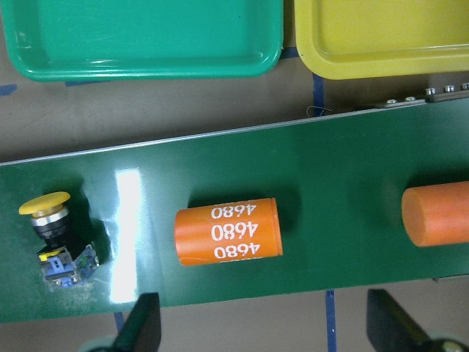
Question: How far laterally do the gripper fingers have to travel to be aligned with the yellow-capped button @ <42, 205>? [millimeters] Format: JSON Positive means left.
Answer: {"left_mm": 164}

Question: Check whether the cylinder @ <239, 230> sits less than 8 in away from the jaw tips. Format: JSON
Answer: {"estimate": true}

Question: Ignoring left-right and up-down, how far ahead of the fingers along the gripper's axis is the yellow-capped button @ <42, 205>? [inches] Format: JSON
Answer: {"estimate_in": 4.3}

